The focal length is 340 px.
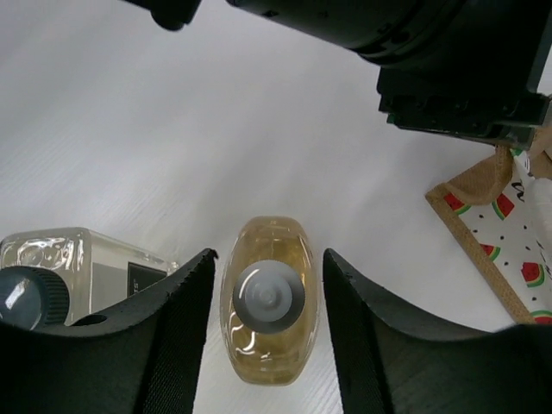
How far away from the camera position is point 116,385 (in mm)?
59

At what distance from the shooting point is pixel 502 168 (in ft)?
0.73

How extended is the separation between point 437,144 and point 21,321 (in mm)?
358

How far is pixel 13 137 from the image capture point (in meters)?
0.35

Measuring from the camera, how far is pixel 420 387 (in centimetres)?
5.7

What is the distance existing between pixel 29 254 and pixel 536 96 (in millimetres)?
221

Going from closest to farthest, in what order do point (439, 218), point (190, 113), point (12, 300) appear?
point (12, 300)
point (439, 218)
point (190, 113)

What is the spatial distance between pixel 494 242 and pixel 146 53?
1.316ft

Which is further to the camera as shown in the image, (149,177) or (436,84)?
(149,177)

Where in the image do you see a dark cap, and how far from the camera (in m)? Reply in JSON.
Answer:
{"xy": [60, 276], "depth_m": 0.147}

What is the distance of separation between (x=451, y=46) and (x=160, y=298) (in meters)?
0.13

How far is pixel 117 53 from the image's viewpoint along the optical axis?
0.37 m

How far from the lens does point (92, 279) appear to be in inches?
6.31

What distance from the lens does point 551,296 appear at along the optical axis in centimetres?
27.2

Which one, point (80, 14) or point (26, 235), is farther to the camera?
point (80, 14)

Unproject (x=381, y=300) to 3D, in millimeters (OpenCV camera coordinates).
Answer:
(29, 25, 91)

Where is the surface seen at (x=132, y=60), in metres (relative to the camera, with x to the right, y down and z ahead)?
(-0.159, -0.165, 0.371)

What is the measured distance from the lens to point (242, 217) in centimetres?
32.6
